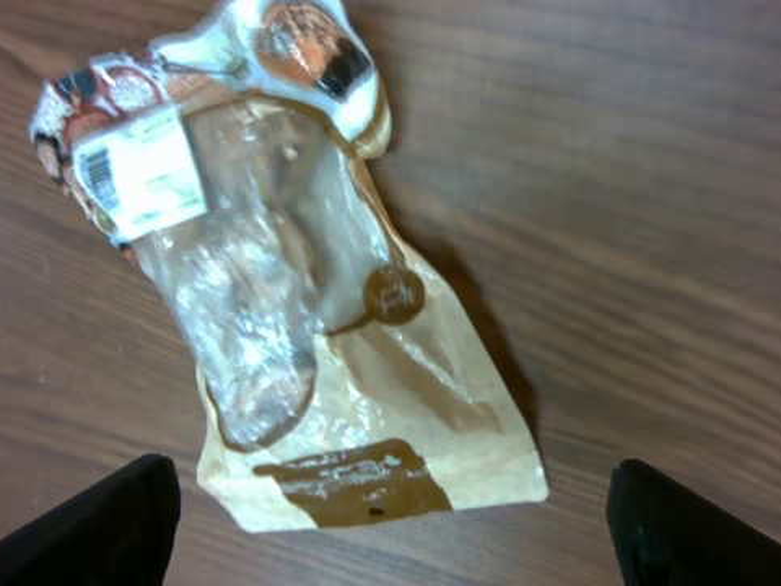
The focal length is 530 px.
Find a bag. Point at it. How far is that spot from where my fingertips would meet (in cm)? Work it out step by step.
Where the fingertips would meet: pixel (395, 484), depth: about 9.5 cm
Bag: pixel (209, 135), depth: about 18.9 cm
Forward = object depth - fingertip depth = 18.9 - 9.5 = 9.4 cm
Right of the fingertips: about -6.7 cm
Down from the fingertips: about -9.0 cm
Straight-line distance = sqrt(forward^2 + right^2 + down^2) = sqrt(9.4^2 + (-6.7)^2 + (-9.0)^2) = 14.6 cm
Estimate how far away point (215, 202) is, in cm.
19.2
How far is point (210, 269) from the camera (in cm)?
19.6
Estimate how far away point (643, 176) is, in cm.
18.3
